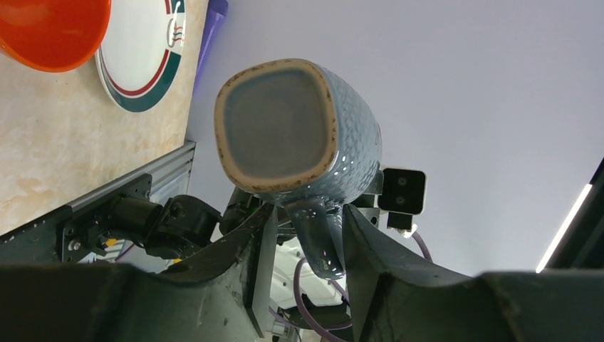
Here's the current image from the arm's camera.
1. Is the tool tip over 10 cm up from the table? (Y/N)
Y.
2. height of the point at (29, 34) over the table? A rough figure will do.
It's 3 cm up.
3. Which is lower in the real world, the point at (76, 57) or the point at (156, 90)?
It's the point at (156, 90).
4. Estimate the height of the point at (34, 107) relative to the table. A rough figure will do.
It's 0 cm up.
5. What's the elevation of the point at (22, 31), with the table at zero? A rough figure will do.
Its height is 3 cm.
